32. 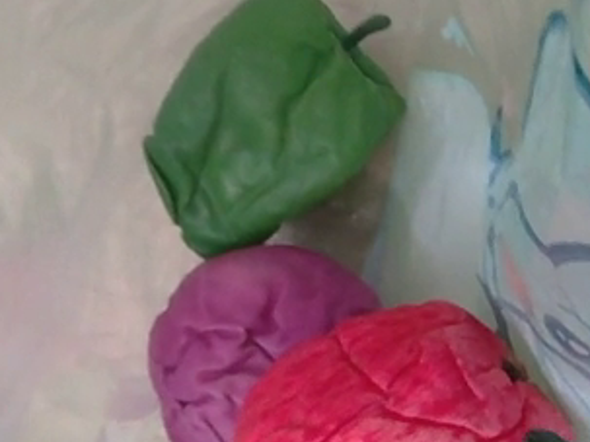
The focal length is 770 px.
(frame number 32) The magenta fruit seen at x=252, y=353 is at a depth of 21.1 cm.
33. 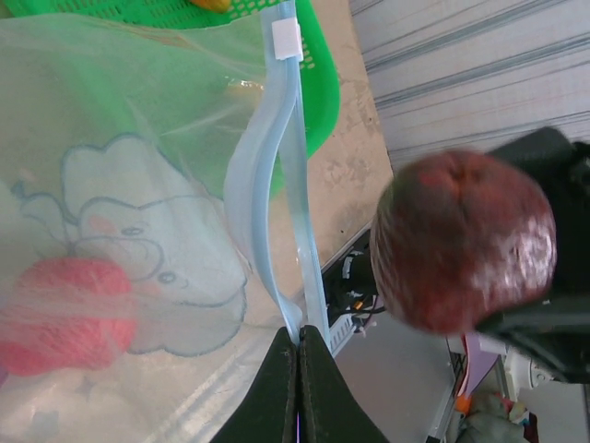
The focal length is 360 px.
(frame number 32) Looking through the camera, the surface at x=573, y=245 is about 23.8 cm away.
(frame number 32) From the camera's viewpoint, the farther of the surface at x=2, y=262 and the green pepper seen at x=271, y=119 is the surface at x=2, y=262.
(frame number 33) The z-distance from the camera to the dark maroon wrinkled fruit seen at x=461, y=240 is 12.2 cm.
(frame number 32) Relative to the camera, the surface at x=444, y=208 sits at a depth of 25.7 cm.
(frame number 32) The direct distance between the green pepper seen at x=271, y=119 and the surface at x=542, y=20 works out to 9.3 cm.
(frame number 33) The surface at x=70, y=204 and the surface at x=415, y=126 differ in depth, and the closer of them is the surface at x=70, y=204.
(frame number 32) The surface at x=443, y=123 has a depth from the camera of 25.9 cm.
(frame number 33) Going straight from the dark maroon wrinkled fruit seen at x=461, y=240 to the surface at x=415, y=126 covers 66.6 cm.
